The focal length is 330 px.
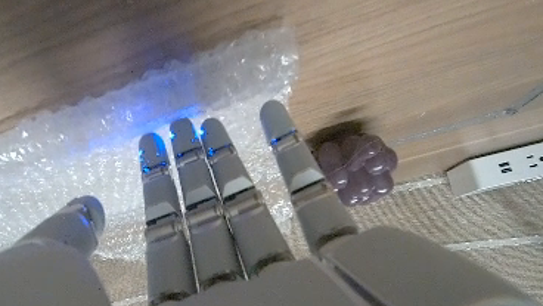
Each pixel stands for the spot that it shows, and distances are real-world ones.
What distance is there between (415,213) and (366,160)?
42.2 cm

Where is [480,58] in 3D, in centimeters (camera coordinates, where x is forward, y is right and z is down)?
(25.2, 12.3, -5.0)

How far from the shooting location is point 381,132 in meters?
0.342

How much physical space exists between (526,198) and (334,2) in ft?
2.094

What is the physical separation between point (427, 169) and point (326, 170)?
371 mm

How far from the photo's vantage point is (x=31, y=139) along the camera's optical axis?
5.82 inches

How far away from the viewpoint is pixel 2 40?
10.3 cm

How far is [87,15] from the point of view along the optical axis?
0.110 m

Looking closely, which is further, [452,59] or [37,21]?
[452,59]

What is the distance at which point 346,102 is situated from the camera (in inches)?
9.98

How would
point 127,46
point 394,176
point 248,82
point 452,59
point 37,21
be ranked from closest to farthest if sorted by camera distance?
point 37,21, point 127,46, point 248,82, point 452,59, point 394,176

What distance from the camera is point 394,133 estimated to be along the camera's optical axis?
36.1 centimetres

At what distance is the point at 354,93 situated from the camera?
0.244m

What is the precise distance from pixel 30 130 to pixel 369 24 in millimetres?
171

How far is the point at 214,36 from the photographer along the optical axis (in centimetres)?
14.4

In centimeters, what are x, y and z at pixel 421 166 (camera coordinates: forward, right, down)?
(56.1, 21.1, 2.4)

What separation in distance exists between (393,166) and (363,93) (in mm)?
67

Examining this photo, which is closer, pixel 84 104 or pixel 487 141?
pixel 84 104

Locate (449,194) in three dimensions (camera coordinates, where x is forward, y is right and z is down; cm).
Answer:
(65.5, 29.1, 7.2)

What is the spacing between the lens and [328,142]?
29.3cm

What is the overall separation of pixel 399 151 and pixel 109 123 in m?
0.355

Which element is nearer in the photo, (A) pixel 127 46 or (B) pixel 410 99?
(A) pixel 127 46

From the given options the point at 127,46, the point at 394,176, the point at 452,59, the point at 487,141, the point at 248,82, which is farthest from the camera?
the point at 394,176
